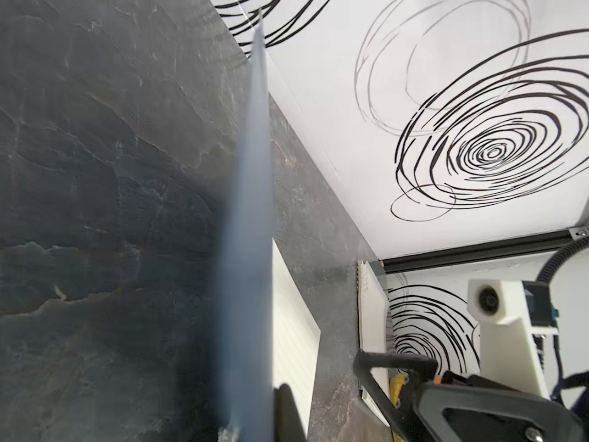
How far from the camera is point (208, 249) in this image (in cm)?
20.4

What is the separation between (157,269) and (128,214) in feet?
0.10

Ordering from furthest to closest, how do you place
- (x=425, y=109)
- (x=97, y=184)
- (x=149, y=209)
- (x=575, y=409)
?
(x=425, y=109) > (x=575, y=409) > (x=149, y=209) > (x=97, y=184)

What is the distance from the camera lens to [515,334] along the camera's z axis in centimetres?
23.7

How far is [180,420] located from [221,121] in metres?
0.20

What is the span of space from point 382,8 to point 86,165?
0.33 meters

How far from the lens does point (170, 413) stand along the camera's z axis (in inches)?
6.03

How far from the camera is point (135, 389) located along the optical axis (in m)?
0.14

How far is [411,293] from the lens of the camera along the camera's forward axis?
788 mm

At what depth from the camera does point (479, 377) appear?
239 millimetres

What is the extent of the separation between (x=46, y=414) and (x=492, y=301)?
0.28 m

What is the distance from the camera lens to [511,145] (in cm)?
49.6

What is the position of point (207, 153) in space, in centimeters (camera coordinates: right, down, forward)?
(-6.6, -4.7, 22.5)

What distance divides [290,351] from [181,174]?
0.570 ft

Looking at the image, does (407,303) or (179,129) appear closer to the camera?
(179,129)

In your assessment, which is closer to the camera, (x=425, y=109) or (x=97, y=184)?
(x=97, y=184)

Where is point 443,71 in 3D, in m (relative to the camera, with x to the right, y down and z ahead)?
(0.182, -0.172, 0.395)

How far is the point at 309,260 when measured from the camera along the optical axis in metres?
0.36

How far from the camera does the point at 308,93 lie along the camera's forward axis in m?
0.41

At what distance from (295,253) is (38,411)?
9.62 inches

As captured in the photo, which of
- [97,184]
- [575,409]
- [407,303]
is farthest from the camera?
[407,303]

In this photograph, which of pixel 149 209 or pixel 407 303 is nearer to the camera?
pixel 149 209

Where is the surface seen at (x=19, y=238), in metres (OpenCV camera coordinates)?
(-0.104, 0.006, 0.109)
